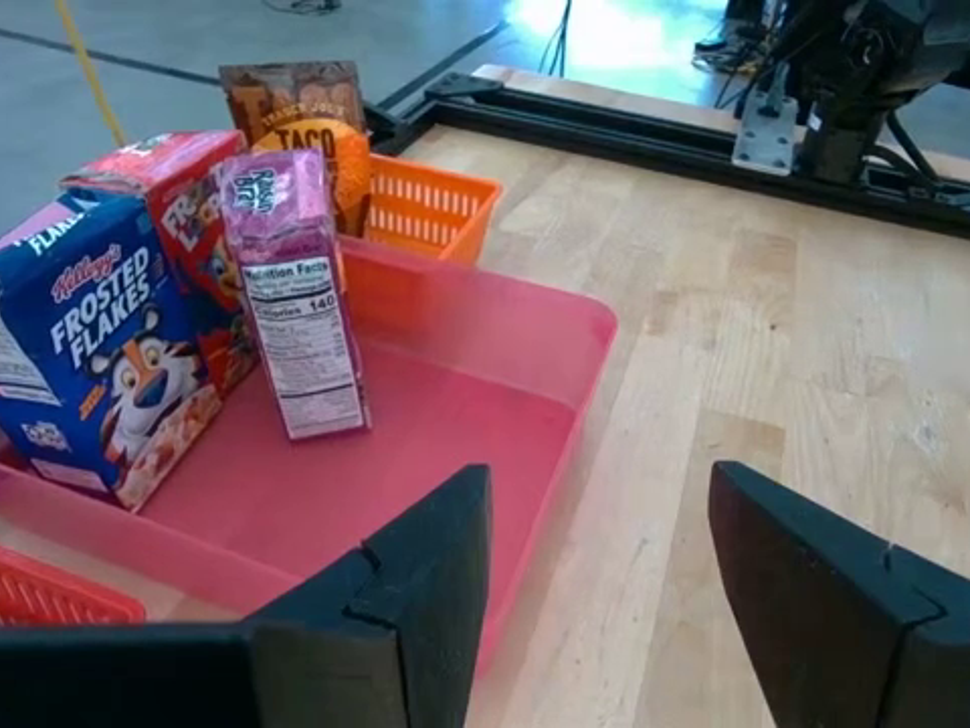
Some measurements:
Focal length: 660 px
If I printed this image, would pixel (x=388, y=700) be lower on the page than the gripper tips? yes
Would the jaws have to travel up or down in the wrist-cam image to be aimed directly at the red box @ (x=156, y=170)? up
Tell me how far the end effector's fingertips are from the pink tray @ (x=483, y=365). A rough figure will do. about 0.27 meters
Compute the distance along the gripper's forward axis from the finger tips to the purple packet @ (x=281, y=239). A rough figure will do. about 0.15 meters
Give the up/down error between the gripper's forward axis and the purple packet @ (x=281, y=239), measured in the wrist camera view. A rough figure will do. up by 0.02 meters
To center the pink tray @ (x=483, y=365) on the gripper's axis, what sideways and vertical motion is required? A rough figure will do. left by 0.04 meters / down by 0.07 meters
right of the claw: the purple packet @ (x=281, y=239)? no
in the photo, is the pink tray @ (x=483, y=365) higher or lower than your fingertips higher
